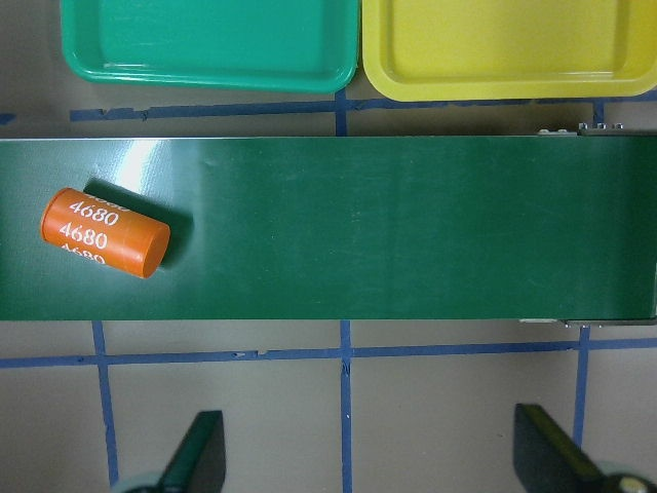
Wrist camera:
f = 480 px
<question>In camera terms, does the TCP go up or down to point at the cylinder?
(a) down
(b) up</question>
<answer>b</answer>
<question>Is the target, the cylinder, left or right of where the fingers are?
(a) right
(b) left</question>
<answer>b</answer>
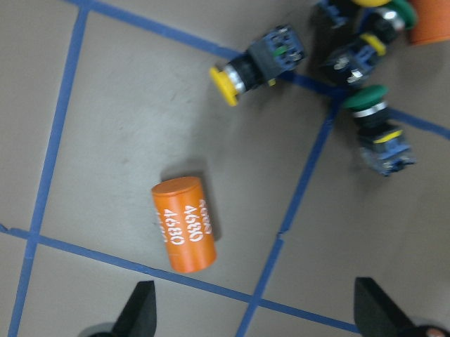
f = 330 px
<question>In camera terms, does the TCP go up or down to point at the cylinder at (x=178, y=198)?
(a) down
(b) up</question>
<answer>b</answer>
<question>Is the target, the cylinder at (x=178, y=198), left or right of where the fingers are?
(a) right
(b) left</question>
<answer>b</answer>
